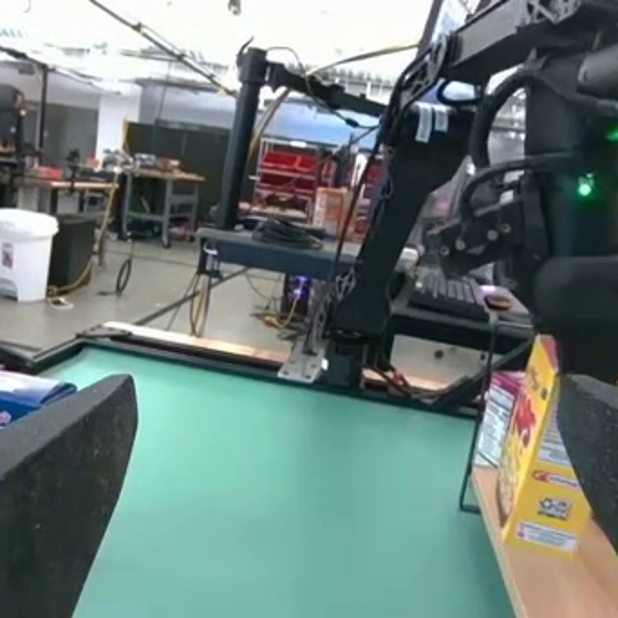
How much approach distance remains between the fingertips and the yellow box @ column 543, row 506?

0.220 meters

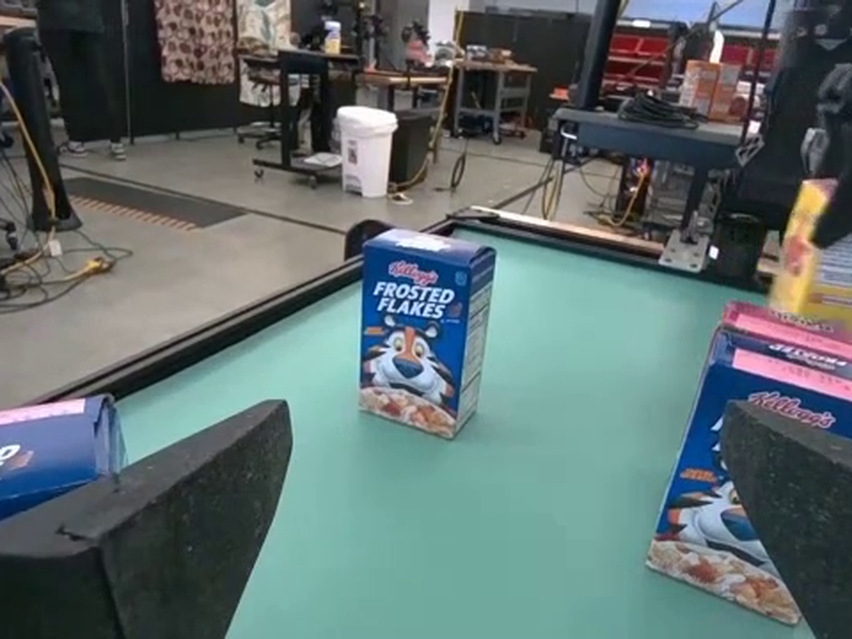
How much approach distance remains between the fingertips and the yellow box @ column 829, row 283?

0.259 meters

